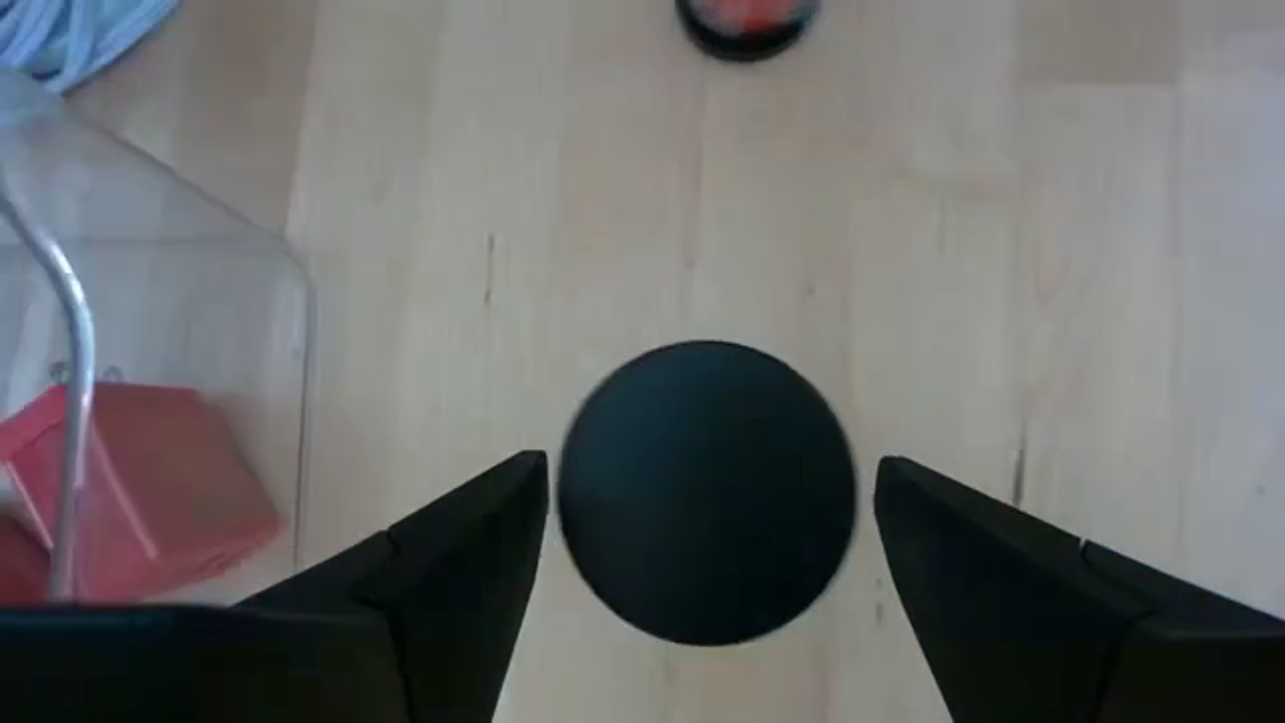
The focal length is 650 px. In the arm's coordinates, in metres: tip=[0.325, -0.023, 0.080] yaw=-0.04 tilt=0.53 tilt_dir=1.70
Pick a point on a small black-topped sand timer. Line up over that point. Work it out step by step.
Small black-topped sand timer: at (707, 491)
Spot straight below the gripper: (708, 481)
Offset right in the image ≈ 0.000 m
Offset up in the image ≈ -0.002 m
Image right, in the arm's axes = (cos(yaw), sin(yaw)) = (cos(-0.04), sin(-0.04)) = (0.999, -0.040)
Image up, in the arm's axes = (-sin(yaw), cos(yaw)) = (0.040, 0.999)
Move = offset right * image right + offset up * image up = 0.000 * (0.999, -0.040) + (-0.002) * (0.040, 0.999) = (0.000, -0.002) m
Goal = tip + move = (0.325, -0.023) + (0.000, -0.002) = (0.325, -0.025) m
Length of the move = sqrt(0.000^2 + (-0.002)^2) = 0.002 m
Already lined up (within 0.02 m)? 0.002 < 0.02, so yes
